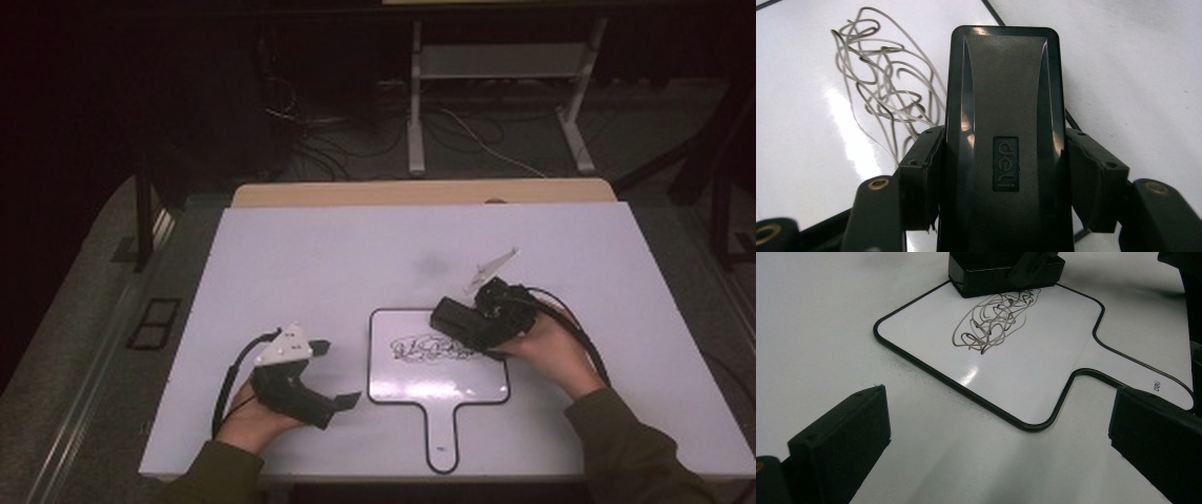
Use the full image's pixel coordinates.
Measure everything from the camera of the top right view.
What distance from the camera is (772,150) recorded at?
119 mm

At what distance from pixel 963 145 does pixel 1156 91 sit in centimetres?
12.2

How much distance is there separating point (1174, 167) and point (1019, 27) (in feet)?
0.359

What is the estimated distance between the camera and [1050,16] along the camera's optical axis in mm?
143

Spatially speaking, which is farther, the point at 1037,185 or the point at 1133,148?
the point at 1133,148

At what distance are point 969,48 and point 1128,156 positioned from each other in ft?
0.328

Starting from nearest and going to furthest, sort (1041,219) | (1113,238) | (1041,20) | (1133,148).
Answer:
1. (1041,219)
2. (1113,238)
3. (1133,148)
4. (1041,20)

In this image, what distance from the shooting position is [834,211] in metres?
0.110

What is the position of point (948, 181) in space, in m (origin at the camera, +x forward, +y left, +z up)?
(0.076, 0.010, -0.018)

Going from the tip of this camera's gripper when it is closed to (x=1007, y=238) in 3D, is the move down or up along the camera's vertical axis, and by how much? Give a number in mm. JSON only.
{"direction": "down", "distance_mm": 28}

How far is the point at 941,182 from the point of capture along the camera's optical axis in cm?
7.7

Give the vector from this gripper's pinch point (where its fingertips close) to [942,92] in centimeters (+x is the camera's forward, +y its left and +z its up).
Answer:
(1.3, 2.9, 2.5)

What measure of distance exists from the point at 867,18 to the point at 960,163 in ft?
0.384

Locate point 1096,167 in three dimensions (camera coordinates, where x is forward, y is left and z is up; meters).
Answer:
(0.064, -0.033, -0.012)

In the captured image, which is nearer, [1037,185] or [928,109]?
[1037,185]

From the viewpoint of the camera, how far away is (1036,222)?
71 mm

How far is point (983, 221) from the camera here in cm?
7.1

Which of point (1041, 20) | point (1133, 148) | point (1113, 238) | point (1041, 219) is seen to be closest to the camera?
point (1041, 219)

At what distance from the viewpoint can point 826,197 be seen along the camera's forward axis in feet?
0.368

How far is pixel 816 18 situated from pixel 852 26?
0.94 inches

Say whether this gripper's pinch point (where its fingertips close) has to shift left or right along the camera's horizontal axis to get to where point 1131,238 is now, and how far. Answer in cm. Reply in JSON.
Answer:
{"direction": "right", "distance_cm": 3.1}

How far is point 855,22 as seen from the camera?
138 millimetres

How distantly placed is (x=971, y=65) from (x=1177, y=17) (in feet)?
0.479

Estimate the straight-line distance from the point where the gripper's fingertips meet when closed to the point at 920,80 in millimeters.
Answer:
54

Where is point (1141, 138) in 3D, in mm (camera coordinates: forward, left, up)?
(123, -88, -7)

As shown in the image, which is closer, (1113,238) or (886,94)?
(1113,238)

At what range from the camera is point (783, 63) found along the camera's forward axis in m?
0.132
